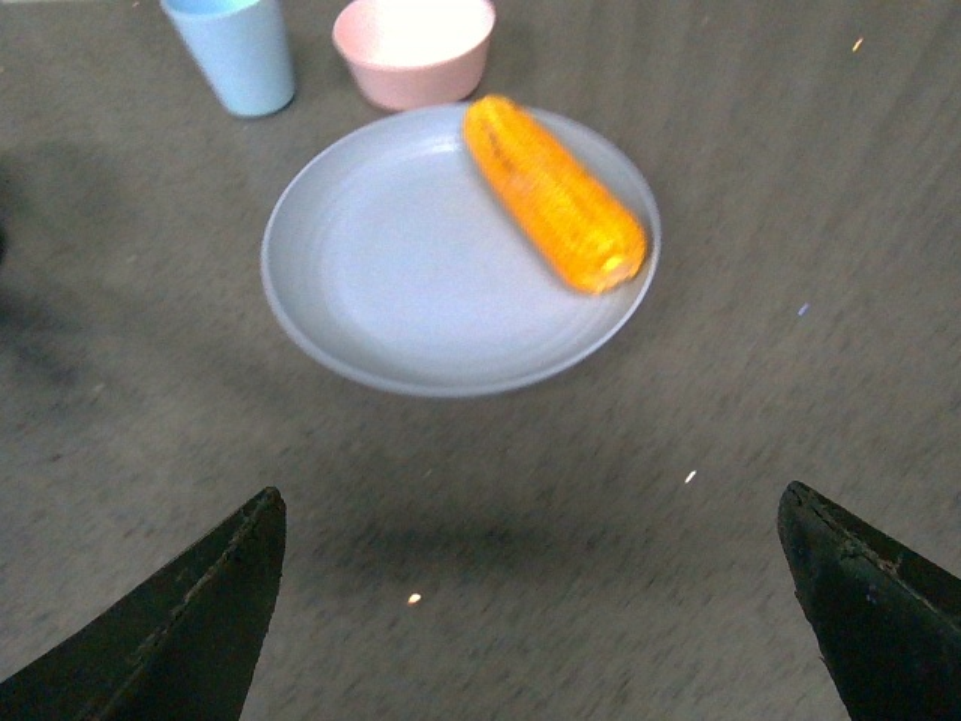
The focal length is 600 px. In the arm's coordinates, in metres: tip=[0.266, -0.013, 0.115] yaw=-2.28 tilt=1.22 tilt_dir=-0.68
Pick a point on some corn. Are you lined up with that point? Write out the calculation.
Corn: at (589, 236)
Going straight down, the gripper lands at: (523, 707)
Error right in the picture ~ 0.040 m
Error up in the picture ~ 0.203 m
Picture right, in the arm's axes = (cos(yaw), sin(yaw)) = (cos(-2.28), sin(-2.28)) = (-0.651, -0.759)
Picture up, in the arm's axes = (-sin(yaw), cos(yaw)) = (0.759, -0.651)
Move = error right * picture right + error up * picture up = 0.040 * (-0.651, -0.759) + 0.203 * (0.759, -0.651) = (0.128, -0.163) m
Target = tip + move = (0.266, -0.013) + (0.128, -0.163) = (0.394, -0.176) m
Length of the move = sqrt(0.128**2 + (-0.163)**2) = 0.207 m
Lined up (within 0.02 m)? 0.207 >= 0.02, so no
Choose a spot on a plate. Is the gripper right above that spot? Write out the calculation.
Plate: at (406, 281)
Going straight down, the gripper lands at: (523, 707)
Error right in the picture ~ -0.062 m
Error up in the picture ~ 0.216 m
Picture right, in the arm's axes = (cos(yaw), sin(yaw)) = (cos(-2.28), sin(-2.28)) = (-0.651, -0.759)
Picture up, in the arm's axes = (-sin(yaw), cos(yaw)) = (0.759, -0.651)
Move = error right * picture right + error up * picture up = -0.062 * (-0.651, -0.759) + 0.216 * (0.759, -0.651) = (0.204, -0.094) m
Target = tip + move = (0.266, -0.013) + (0.204, -0.094) = (0.470, -0.107) m
Length of the move = sqrt(0.204**2 + (-0.094)**2) = 0.225 m
Lined up (within 0.02 m)? 0.225 >= 0.02, so no
